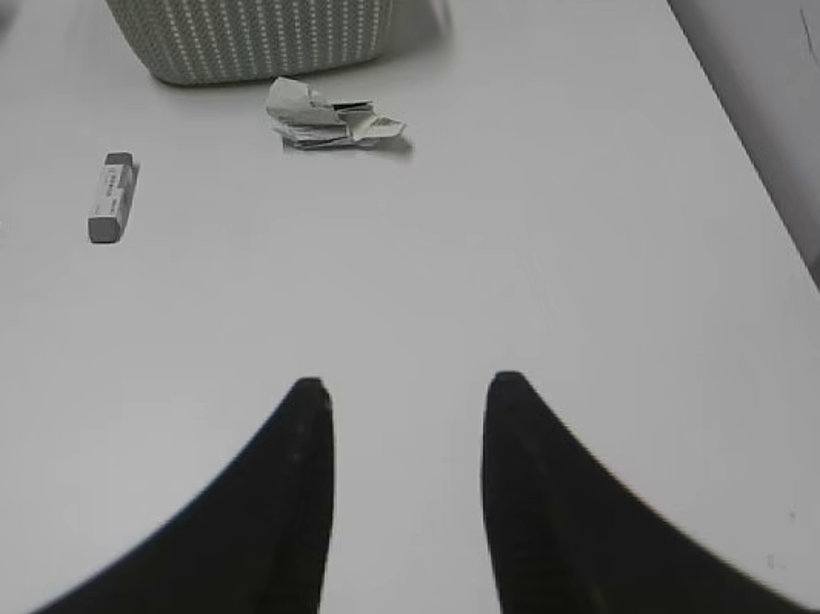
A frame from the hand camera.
Which way, right or left, is the correct direction to pan the camera to centre the basket at pixel x=256, y=2?
left
Would cropping away the right half of this picture keep the part of the basket at pixel x=256, y=2 in view?
yes
